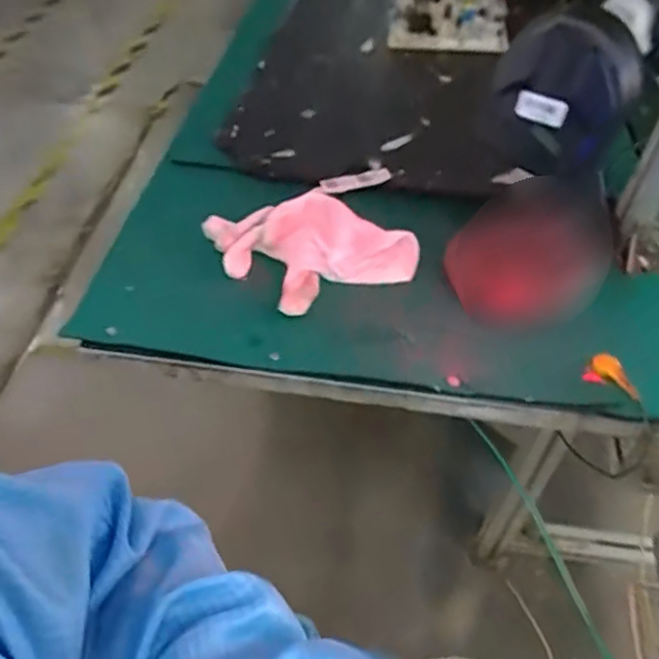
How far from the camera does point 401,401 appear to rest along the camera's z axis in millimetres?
435

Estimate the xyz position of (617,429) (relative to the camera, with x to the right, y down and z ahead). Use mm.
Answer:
(194, 67, 423)

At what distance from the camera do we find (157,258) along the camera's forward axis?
1.670 feet

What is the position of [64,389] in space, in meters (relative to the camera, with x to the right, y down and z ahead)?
(-0.617, 0.140, 1.449)

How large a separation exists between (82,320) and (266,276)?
0.14 meters

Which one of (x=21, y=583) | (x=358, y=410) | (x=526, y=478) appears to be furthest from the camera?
(x=358, y=410)

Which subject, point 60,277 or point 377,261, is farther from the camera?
point 60,277

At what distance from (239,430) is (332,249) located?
3.461 feet

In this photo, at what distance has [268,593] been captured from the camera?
291 millimetres

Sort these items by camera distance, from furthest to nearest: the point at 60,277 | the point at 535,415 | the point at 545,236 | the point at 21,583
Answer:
the point at 60,277 → the point at 545,236 → the point at 535,415 → the point at 21,583

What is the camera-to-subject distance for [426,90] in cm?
73.2

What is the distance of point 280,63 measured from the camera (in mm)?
730

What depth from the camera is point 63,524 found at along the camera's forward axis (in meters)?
0.28

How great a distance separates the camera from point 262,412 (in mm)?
1440

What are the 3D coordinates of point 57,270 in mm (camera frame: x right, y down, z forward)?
(-727, -158, 1664)

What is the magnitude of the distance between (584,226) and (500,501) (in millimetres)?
600

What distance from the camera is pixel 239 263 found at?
492mm

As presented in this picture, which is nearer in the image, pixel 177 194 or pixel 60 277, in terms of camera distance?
pixel 177 194

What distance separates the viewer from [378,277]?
48.8cm

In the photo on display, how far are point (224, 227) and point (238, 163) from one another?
4.16 inches

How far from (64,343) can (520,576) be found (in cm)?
104.1

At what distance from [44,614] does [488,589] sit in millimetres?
1010

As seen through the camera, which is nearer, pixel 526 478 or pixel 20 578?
pixel 20 578
